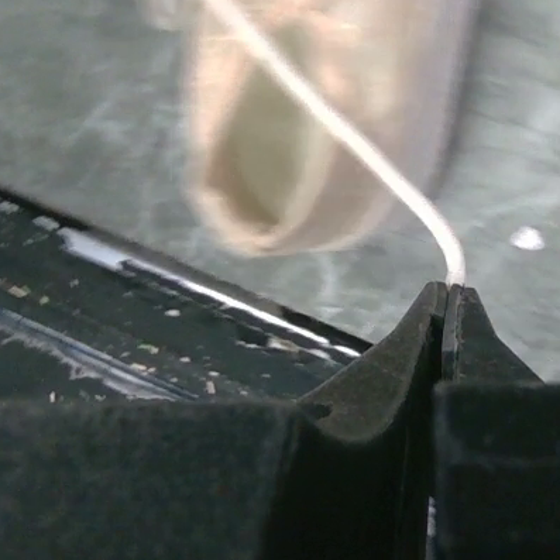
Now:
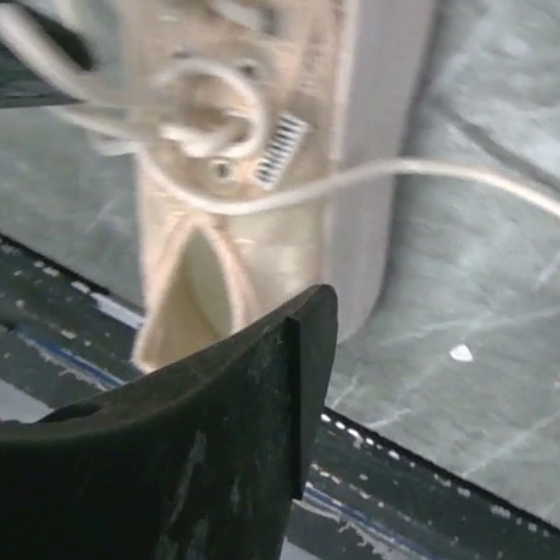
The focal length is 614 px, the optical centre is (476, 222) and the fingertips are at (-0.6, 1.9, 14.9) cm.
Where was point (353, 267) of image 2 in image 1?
[426, 113]
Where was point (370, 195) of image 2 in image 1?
[450, 33]
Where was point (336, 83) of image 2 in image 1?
out of view
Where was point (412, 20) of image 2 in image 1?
out of view
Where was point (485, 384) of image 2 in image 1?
[554, 275]
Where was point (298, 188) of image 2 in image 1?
out of view
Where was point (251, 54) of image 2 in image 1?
out of view
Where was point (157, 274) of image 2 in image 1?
[212, 99]
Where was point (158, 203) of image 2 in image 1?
[219, 7]
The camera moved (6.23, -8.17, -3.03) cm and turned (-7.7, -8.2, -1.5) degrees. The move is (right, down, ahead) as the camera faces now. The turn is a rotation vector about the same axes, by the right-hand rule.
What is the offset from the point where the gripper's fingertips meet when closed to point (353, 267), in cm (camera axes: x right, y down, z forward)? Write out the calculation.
Same point in image 1: (426, 113)
Lens distortion: small
With the camera's turn undone = (426, 113) rotated by (7.7, 8.2, 1.5) degrees = (518, 25)
Parallax in y = 25 - 267 = -242 px
Pixels from centre = 25 - 222 = -197 px
Depth = (focal length * move down - pixels from centre * move ahead) / parallax = (614 * (-8.17) - (-197) * (-3.03)) / (-242) = (-5016.38 - 596.91) / (-242) = -5613.29 / (-242) = 23.2 cm
Right of the camera = (x - centre x) * depth / focal length = (353 - 476) * 23.2 / 614 = -4.6 cm
Down from the camera = (y - centre y) * depth / focal length = (267 - 222) * 23.2 / 614 = 1.7 cm
Offset = (right, down, depth) - fingertips = (-4.6, 1.7, 23.2) - (-0.6, 1.9, 14.9) = (-4.0, -0.2, 8.3) cm
Is that point where the fingertips would close? no
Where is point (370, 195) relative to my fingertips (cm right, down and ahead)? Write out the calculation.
Same point in image 1: (450, 33)
Lens distortion: small
With the camera's turn undone = (450, 33) rotated by (7.7, 8.2, 1.5) degrees = (546, -63)
Parallax in y = -63 - 195 = -258 px
Pixels from centre = -63 - 222 = -285 px
Depth = (focal length * move down - pixels from centre * move ahead) / parallax = (614 * (-8.17) - (-285) * (-3.03)) / (-258) = (-5016.38 - 863.55) / (-258) = -5879.93 / (-258) = 22.8 cm
Right of the camera = (x - centre x) * depth / focal length = (370 - 476) * 22.8 / 614 = -3.9 cm
Down from the camera = (y - centre y) * depth / focal length = (195 - 222) * 22.8 / 614 = -1.0 cm
Offset = (right, down, depth) - fingertips = (-3.9, -1.0, 22.8) - (-0.6, 1.9, 14.9) = (-3.3, -2.9, 7.9) cm
Is that point where the fingertips would close? no
